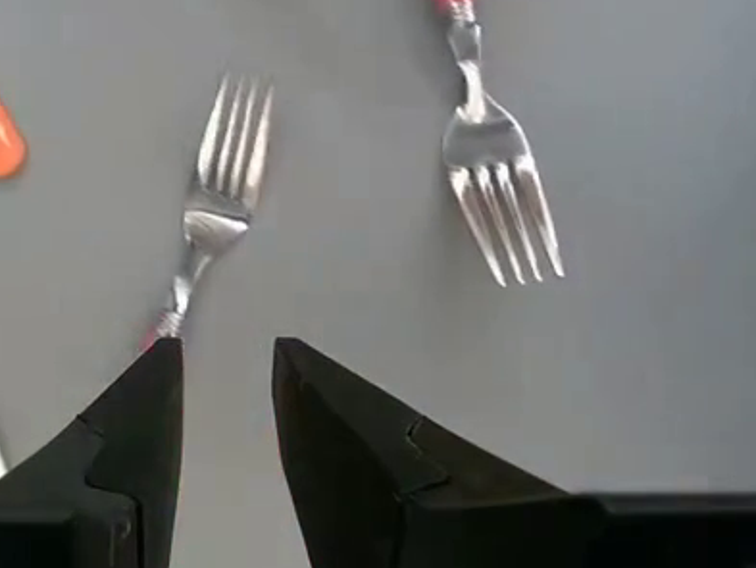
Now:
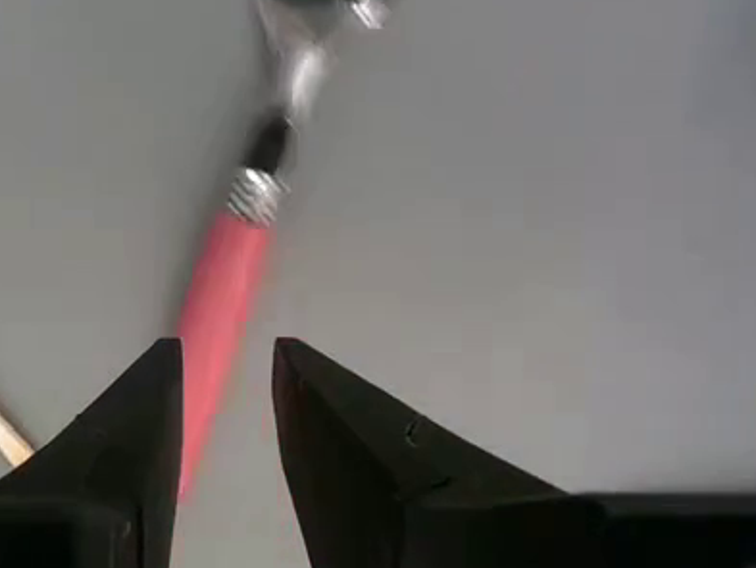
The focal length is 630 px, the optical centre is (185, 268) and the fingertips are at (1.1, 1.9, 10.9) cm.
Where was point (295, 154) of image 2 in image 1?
[196, 306]
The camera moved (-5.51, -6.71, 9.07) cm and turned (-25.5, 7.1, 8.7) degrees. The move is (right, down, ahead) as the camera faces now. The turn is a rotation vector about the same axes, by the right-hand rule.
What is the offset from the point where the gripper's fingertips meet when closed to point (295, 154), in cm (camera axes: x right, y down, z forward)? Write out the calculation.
Match in image 1: (196, 306)
Lens distortion: small
Corrected for the turn = (196, 306) rotated by (25.5, -7.1, -8.7) degrees = (98, 17)
Parallax in x = 98 − 295 = -197 px
Pixels from centre = 98 − 185 = -87 px
Depth = (focal length × move right − pixels from centre × move ahead) / parallax = (630 × (-5.51) − (-87) × 9.07) / (-197) = (-3471.3 − (-789.09)) / (-197) = -2682.21 / (-197) = 13.6 cm
Right of the camera = (x − centre x) × depth / focal length = (295 − 185) × 13.6 / 630 = 2.4 cm
Down from the camera = (y − centre y) × depth / focal length = (154 − 268) × 13.6 / 630 = -2.5 cm
Offset = (right, down, depth) − fingertips = (2.4, -2.5, 13.6) − (1.1, 1.9, 10.9) = (1.3, -4.4, 2.7) cm
Is that point where the fingertips would close? no
